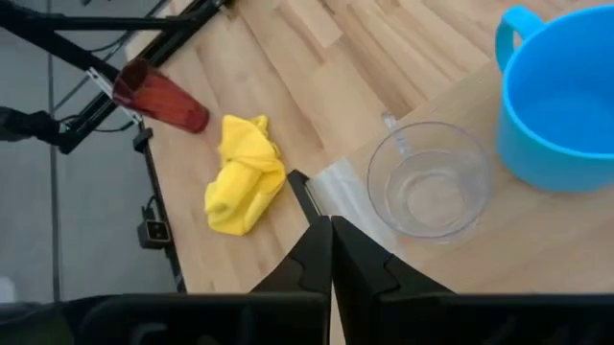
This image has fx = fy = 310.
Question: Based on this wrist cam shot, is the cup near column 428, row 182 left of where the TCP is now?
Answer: no

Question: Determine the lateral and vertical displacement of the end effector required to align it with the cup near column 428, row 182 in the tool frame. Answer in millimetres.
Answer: 95 mm right, 43 mm down

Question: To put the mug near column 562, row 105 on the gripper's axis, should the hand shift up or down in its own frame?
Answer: up

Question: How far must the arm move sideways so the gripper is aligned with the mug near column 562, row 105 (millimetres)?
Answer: 178 mm right

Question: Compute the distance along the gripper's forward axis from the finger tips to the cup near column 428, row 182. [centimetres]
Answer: around 14.9 cm

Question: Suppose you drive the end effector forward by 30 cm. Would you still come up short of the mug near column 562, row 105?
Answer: no

